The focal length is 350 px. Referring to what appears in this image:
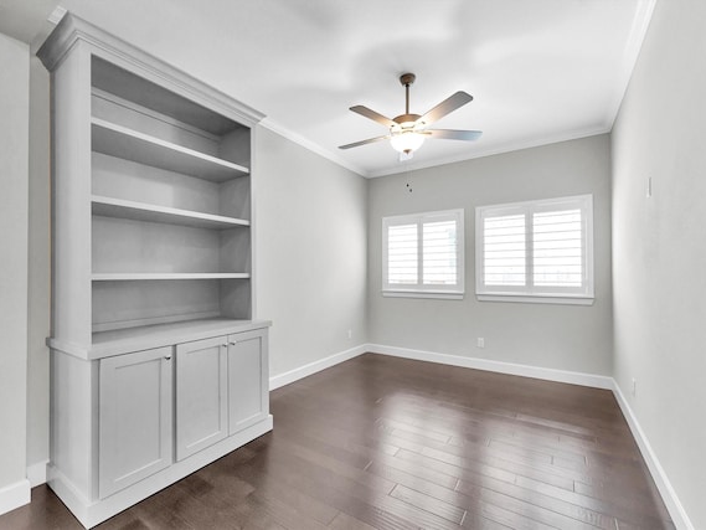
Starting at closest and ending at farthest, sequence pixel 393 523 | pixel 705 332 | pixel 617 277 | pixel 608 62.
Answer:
pixel 705 332 → pixel 393 523 → pixel 608 62 → pixel 617 277

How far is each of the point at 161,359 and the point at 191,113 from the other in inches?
73.1

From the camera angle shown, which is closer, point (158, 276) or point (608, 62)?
point (158, 276)

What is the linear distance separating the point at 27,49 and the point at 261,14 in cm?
136

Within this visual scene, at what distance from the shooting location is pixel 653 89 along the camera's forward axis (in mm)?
2195

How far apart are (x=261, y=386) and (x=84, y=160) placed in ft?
6.37

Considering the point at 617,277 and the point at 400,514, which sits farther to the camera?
the point at 617,277

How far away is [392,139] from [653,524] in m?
2.85

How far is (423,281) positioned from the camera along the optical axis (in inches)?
201

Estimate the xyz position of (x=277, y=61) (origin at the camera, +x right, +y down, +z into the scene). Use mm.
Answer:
(-578, -1547, 2679)

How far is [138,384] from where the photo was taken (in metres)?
2.02

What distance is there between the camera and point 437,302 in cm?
497

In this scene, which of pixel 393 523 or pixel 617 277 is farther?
pixel 617 277

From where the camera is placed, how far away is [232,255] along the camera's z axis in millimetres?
3057

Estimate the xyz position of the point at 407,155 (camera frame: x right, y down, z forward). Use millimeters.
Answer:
(483, -971, 3165)

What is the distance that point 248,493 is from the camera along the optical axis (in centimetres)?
206

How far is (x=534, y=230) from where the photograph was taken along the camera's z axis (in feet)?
14.2

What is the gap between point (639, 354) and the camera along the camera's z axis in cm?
263

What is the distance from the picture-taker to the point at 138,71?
2.14 meters

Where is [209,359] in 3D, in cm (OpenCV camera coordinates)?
(-99, 65, 241)

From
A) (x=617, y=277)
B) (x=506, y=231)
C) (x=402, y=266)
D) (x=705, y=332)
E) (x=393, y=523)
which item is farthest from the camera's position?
(x=402, y=266)

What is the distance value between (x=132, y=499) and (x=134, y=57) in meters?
2.57

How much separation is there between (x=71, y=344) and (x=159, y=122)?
174 cm
